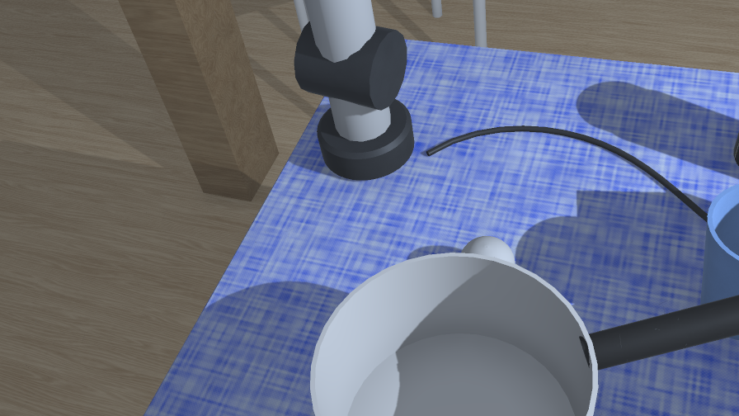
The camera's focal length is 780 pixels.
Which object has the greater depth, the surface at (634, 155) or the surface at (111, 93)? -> the surface at (111, 93)
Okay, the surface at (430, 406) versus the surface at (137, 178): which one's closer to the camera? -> the surface at (430, 406)
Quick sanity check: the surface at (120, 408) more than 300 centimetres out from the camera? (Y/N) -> N
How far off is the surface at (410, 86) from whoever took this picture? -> 78.7 centimetres
